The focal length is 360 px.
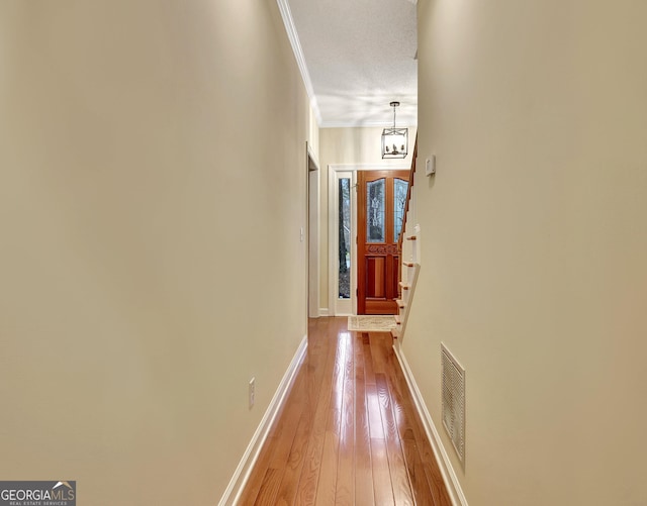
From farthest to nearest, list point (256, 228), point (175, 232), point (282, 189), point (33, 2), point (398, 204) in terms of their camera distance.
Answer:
point (398, 204) > point (282, 189) > point (256, 228) > point (175, 232) > point (33, 2)

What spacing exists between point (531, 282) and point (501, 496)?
64 cm

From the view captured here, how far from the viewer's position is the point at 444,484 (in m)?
1.58

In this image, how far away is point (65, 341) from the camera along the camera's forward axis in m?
0.63

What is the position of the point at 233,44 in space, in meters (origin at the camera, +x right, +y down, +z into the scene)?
(-0.37, -0.86, 1.47)

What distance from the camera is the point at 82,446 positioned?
0.66m

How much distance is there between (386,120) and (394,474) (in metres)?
4.24

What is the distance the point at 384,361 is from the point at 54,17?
3121 mm

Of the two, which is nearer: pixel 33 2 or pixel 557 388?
pixel 33 2

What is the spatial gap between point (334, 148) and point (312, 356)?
286 cm

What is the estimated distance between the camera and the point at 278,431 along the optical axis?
6.72 ft

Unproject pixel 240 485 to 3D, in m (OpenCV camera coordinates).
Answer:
(-0.35, 0.98, 1.51)

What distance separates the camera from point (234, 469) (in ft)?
4.78

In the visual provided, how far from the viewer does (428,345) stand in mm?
2133

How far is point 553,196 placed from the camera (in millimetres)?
763

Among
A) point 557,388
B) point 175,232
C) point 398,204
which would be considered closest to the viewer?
point 557,388

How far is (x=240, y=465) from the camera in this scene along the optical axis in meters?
1.52

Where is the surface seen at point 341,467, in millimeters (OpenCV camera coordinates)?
(86, 1036, 1726)

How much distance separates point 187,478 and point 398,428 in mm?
1369

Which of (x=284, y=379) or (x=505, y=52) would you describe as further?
(x=284, y=379)

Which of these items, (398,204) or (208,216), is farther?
(398,204)

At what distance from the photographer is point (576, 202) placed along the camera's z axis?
0.69m

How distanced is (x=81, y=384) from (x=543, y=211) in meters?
1.01
